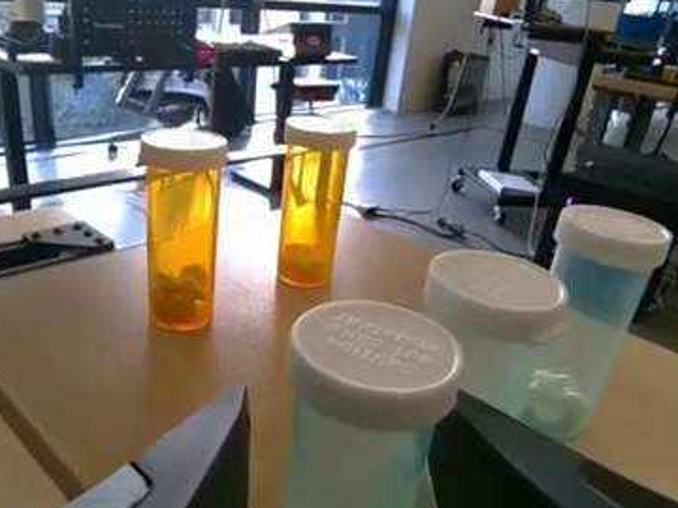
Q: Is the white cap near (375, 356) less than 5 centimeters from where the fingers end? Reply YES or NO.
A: YES
